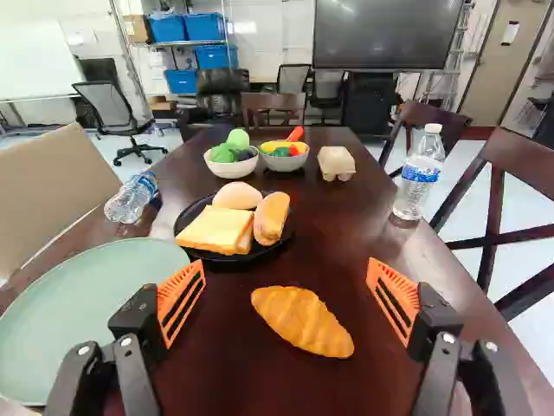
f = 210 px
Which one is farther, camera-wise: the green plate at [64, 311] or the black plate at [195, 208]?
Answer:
The black plate is more distant.
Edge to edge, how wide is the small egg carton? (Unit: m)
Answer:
0.097 m
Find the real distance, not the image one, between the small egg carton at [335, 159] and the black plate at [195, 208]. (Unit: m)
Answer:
~0.394 m
